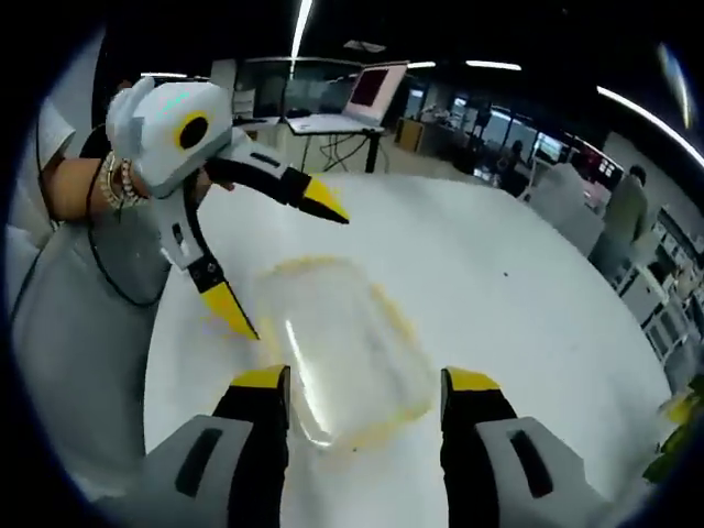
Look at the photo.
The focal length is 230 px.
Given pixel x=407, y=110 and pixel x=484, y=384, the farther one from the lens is pixel x=407, y=110.
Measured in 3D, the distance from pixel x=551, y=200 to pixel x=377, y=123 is 106.8 centimeters.
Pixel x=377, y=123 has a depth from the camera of 59.7 centimeters.
